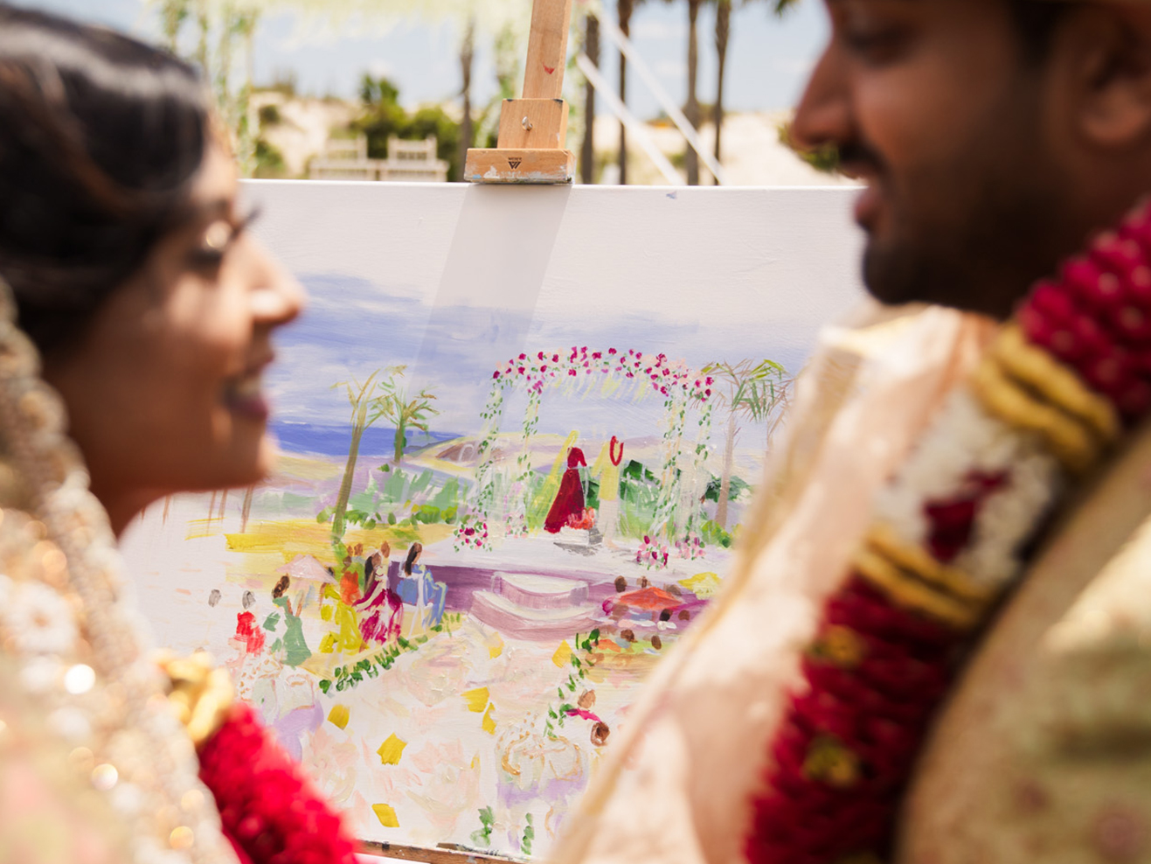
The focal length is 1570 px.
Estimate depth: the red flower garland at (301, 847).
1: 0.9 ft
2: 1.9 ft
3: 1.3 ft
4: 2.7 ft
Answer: 4
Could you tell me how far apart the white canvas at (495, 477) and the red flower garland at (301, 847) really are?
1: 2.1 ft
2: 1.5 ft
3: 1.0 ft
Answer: 1
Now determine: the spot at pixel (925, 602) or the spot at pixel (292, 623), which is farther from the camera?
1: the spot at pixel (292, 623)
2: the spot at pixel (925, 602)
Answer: 1
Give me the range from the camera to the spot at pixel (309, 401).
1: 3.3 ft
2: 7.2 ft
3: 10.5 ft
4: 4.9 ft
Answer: 4
